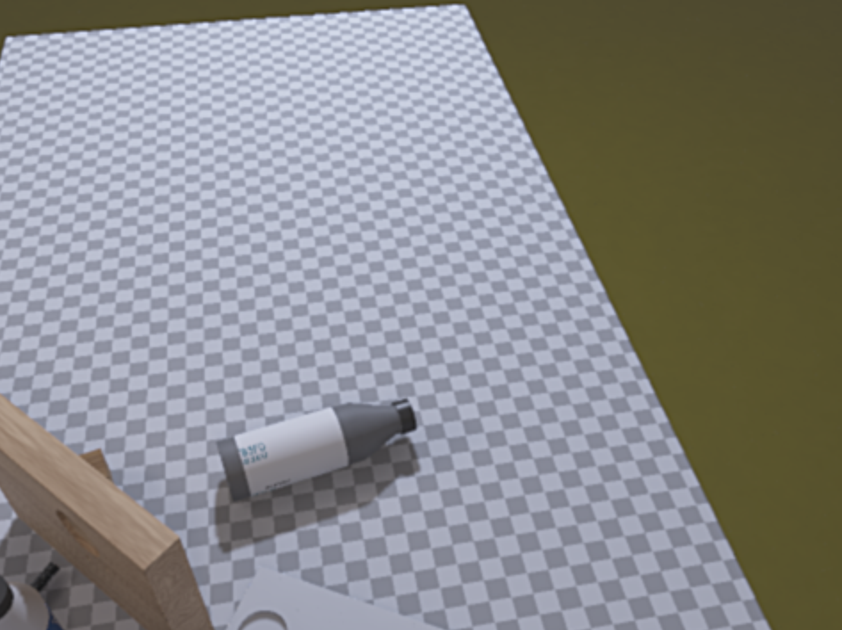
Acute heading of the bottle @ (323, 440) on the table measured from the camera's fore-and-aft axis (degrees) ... 67
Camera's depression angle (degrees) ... 45
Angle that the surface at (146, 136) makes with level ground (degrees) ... 0
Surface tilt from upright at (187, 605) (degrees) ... 0
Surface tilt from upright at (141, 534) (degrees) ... 90
